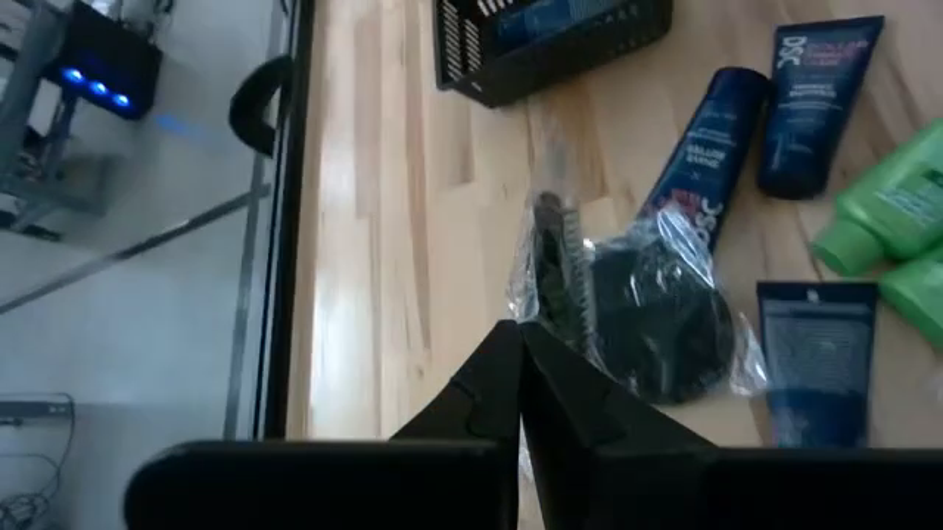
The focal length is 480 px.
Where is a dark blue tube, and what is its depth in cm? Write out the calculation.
Position in the image: (696, 184)
Edge pixels: (685, 211), (756, 72)
Size in pixels = √((756 - 685)² + (211 - 72)²) = 156 px
True size ≈ 7.8 cm
Distance = focal length · true size / size in pixels = 480 · 7.8 / 156 = 24.0 cm
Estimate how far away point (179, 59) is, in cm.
298.9
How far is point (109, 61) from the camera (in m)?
2.857
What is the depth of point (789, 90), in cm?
23.6
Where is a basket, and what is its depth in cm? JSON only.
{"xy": [495, 74], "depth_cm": 30.8}
